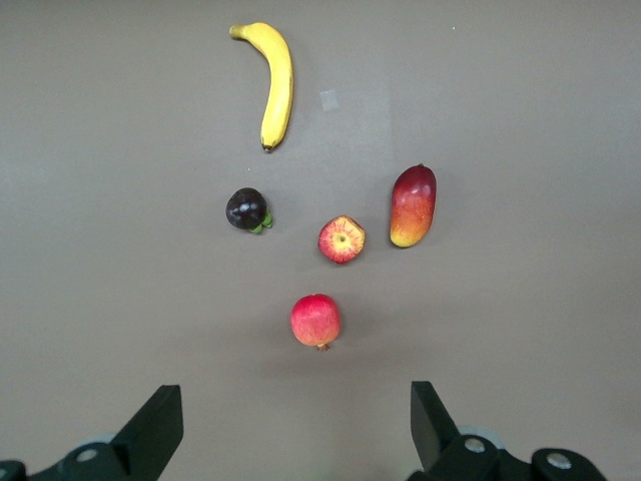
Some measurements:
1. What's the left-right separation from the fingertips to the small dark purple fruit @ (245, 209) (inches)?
4.1 in left
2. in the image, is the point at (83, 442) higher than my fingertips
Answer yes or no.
no
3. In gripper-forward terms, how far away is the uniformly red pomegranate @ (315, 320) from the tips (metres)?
0.396 m
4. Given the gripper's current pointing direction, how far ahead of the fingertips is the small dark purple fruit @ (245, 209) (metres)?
0.407 m
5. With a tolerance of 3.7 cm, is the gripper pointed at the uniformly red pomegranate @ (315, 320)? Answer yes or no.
no
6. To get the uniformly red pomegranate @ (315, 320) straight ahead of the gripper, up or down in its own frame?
down
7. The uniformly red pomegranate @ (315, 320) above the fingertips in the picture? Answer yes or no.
yes
